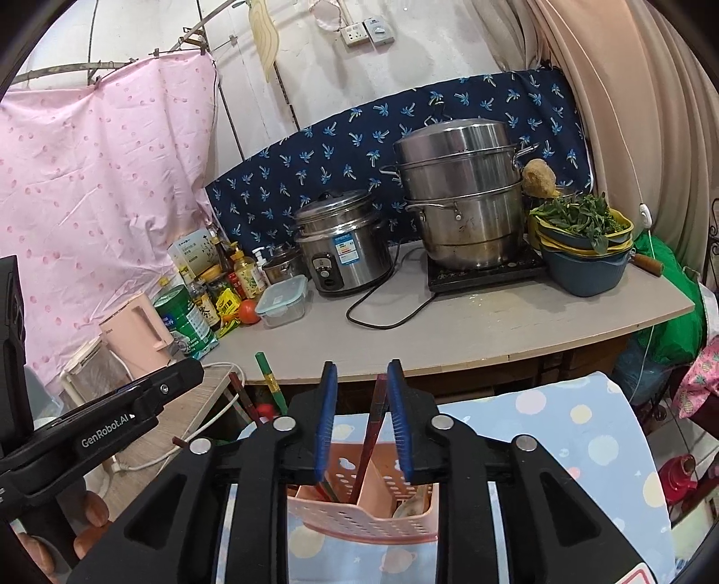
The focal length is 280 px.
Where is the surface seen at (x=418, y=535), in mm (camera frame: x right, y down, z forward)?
(61, 248, 213)

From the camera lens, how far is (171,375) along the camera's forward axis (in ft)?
0.432

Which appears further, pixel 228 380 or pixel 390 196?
pixel 390 196

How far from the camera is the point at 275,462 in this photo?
0.205ft

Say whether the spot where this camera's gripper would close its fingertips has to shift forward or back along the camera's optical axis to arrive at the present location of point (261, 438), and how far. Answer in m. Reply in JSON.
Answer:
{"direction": "back", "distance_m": 0.060}

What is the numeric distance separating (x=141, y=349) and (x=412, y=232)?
0.936 m

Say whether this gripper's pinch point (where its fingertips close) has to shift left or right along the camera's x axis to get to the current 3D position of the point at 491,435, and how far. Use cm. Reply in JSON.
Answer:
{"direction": "right", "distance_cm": 17.6}

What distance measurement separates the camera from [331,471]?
26.0 cm

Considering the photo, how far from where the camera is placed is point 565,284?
45.9cm

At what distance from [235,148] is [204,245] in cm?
44.5

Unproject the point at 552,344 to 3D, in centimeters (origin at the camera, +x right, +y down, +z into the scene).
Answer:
(31.5, 7.0, 37.7)

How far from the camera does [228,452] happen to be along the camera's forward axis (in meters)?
0.068

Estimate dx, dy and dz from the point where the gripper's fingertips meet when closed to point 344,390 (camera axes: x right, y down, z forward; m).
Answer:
(-0.033, 0.135, 0.391)

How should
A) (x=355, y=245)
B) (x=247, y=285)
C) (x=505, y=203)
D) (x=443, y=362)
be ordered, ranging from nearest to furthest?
(x=443, y=362) < (x=505, y=203) < (x=355, y=245) < (x=247, y=285)

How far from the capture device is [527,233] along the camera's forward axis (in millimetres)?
595

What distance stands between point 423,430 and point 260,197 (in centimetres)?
108.9

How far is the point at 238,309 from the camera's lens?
80.5cm

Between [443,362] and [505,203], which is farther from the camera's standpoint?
[505,203]

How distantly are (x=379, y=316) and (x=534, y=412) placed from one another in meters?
0.394

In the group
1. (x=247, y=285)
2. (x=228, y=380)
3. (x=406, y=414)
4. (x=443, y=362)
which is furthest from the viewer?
(x=247, y=285)

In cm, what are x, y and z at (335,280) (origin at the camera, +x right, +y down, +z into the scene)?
(-7.0, -5.6, 73.3)

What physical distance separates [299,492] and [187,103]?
128.8cm

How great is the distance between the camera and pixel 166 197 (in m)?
0.793

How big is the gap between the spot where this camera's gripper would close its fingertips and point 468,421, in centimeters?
30.4

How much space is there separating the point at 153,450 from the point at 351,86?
1215 mm

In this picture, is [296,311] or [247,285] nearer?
[296,311]

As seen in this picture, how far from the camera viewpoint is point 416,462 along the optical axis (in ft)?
0.216
